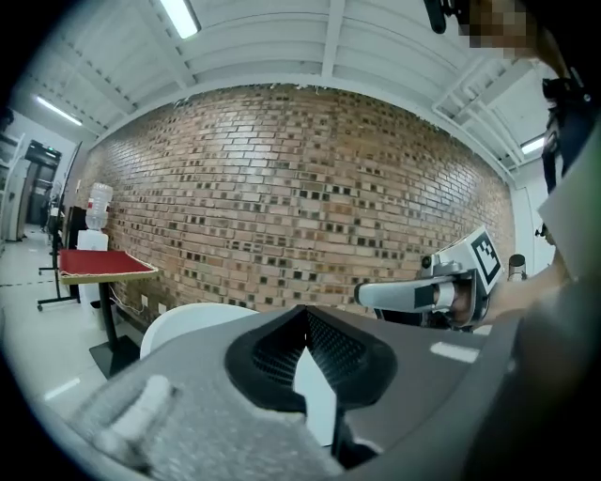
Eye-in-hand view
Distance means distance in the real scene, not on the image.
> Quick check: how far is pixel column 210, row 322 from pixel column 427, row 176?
About 175.7 centimetres
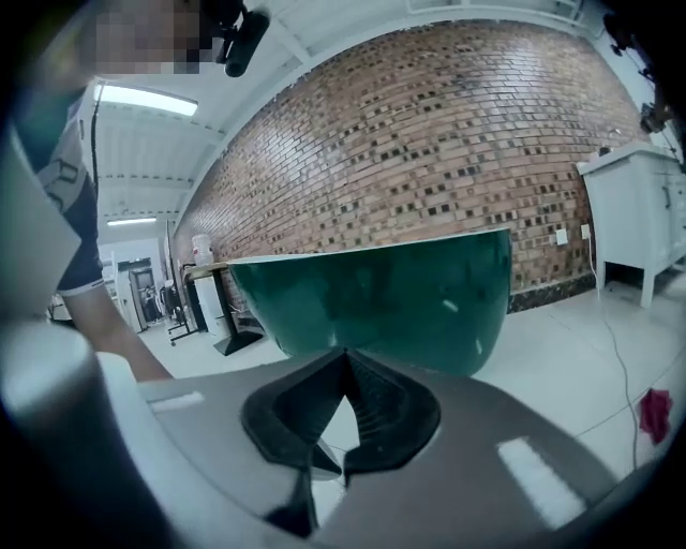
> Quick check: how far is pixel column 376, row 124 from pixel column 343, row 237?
About 80.3 centimetres
